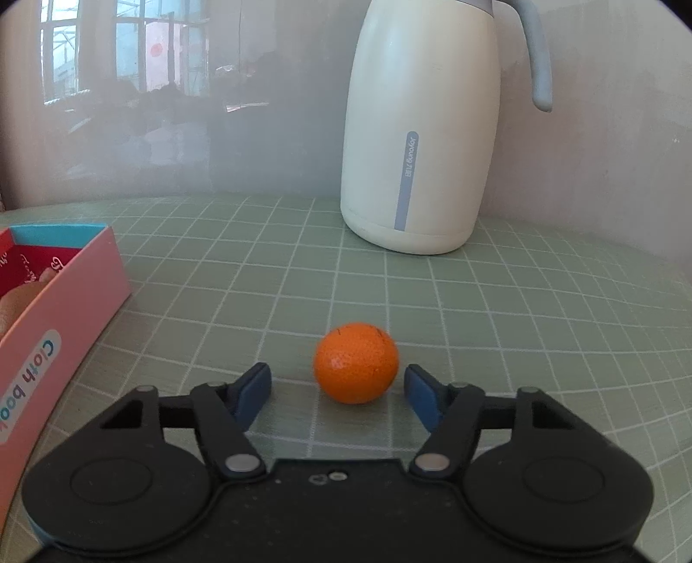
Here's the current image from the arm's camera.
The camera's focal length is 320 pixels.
1. Need the farther of the surface at x=480, y=271 and the surface at x=444, y=339 from the camera.
The surface at x=480, y=271
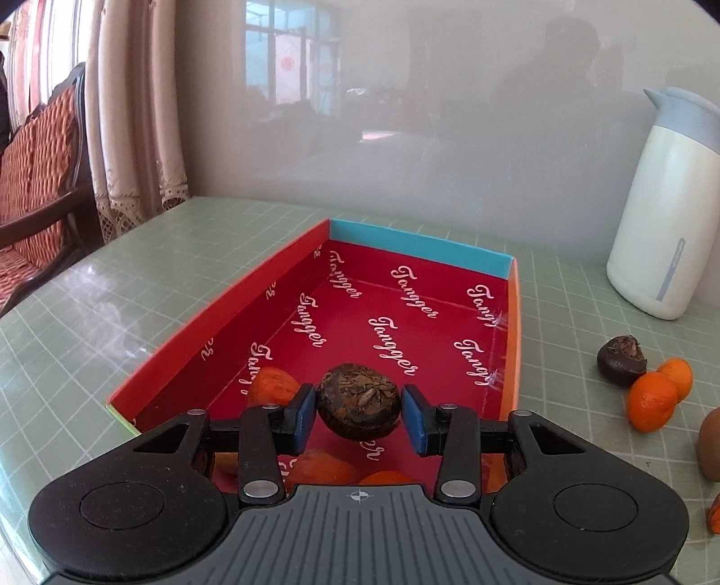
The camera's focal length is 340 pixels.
2. Need the farther of the surface at x=410, y=176 and the surface at x=350, y=274 from the camera.
The surface at x=410, y=176
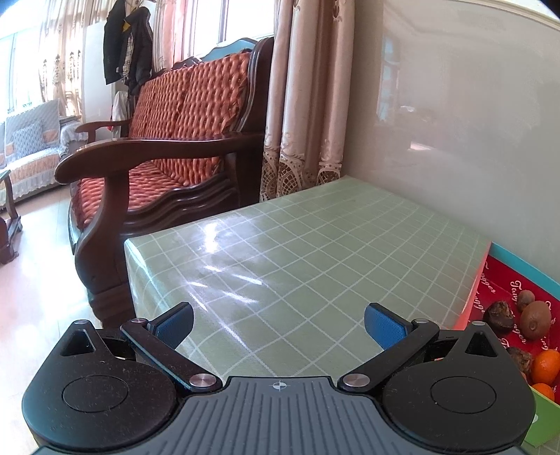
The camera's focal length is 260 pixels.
3. Need the farther of the surface at x=274, y=154 and the surface at x=294, y=254 from the camera.
The surface at x=274, y=154
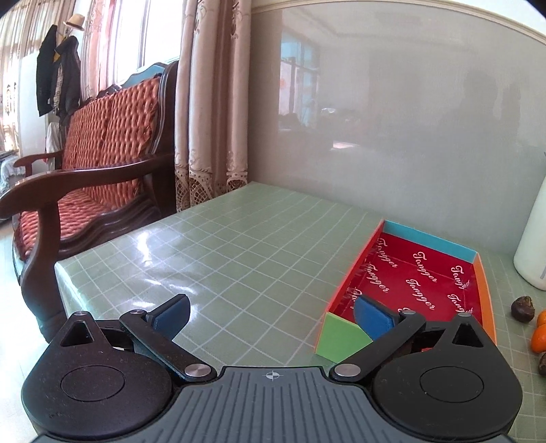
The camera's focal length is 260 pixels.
4. Need the farther of the surface at x=351, y=166 and the surface at x=477, y=289 from the camera.
The surface at x=351, y=166
